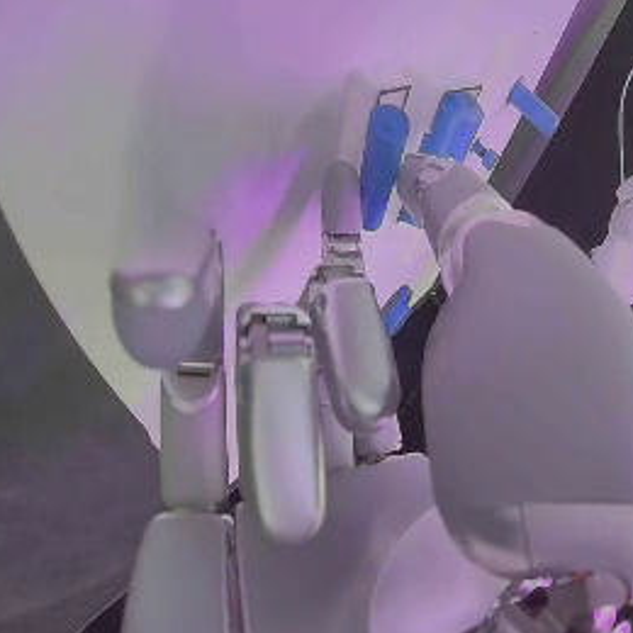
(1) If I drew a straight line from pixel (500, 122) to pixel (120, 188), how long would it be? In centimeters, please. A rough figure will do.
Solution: Roughly 28 cm.
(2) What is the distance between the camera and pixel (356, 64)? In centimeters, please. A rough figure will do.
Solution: Roughly 10 cm.
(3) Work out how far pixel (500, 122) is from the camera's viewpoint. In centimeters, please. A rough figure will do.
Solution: Roughly 23 cm.
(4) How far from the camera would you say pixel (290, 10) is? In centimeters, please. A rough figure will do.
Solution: Roughly 7 cm.
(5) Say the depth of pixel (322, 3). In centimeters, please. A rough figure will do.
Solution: Roughly 8 cm.
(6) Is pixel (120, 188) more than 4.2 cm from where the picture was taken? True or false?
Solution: True.
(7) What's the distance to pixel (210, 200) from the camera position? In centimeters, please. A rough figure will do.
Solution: Roughly 10 cm.
